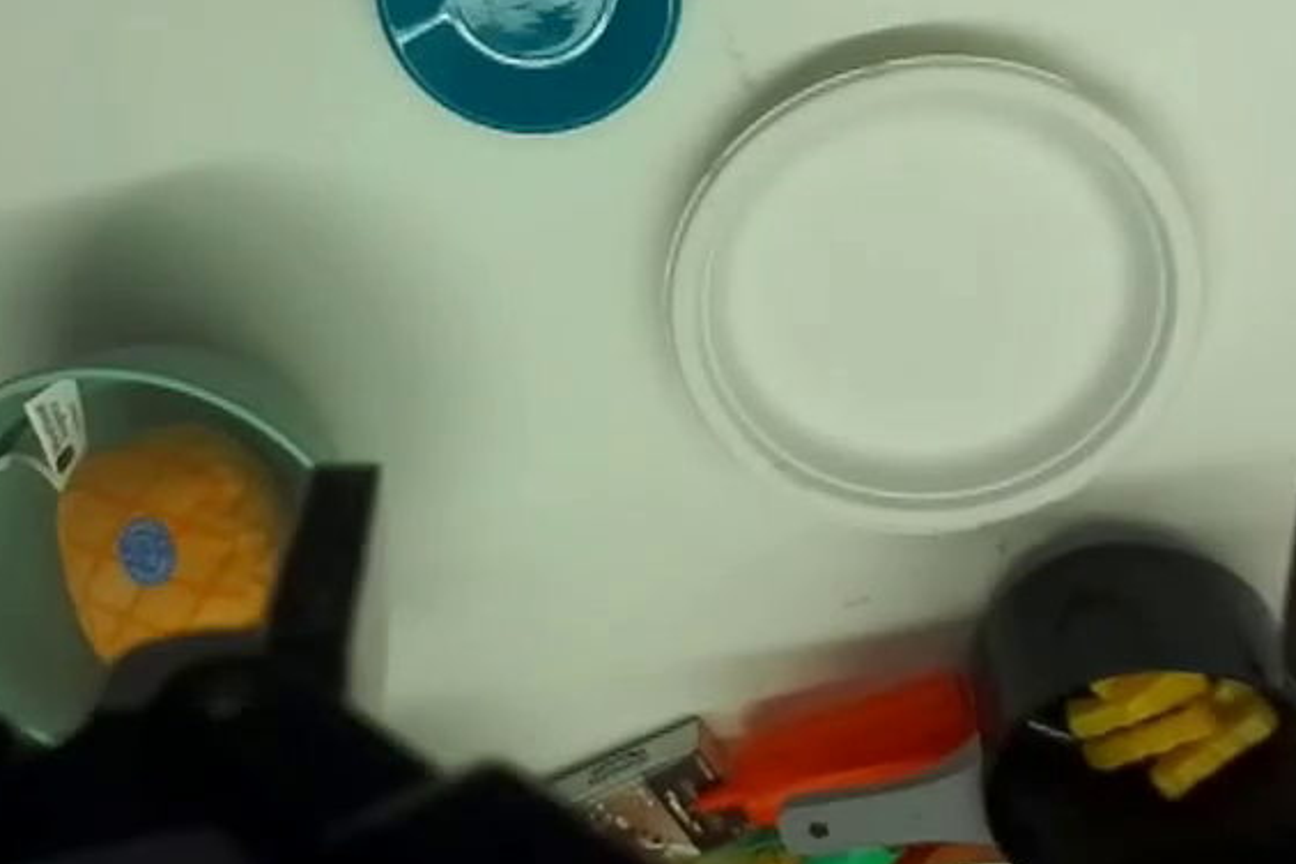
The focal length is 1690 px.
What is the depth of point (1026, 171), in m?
0.553
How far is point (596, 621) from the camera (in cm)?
66.0
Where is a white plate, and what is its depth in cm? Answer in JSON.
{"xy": [931, 244], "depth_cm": 57.0}
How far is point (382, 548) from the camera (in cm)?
65.7
